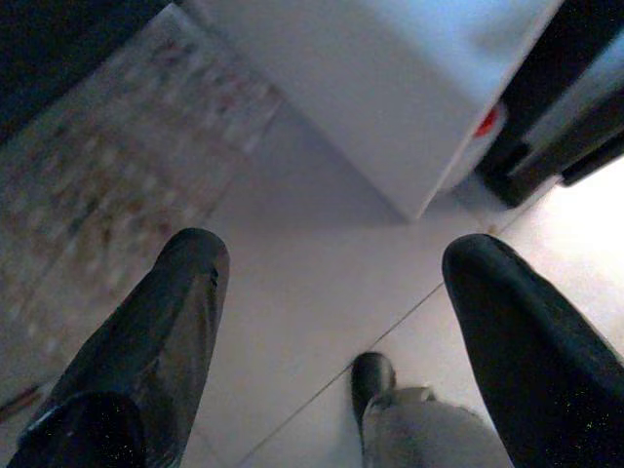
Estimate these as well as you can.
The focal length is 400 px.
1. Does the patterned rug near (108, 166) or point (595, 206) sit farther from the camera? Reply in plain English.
The patterned rug near (108, 166) sits farther back.
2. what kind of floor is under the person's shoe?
pale tiled floor
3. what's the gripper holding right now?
nothing, it's empty
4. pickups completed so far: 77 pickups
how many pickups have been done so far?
77 pickups
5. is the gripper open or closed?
it's open, with a wide gap between the two fingers.
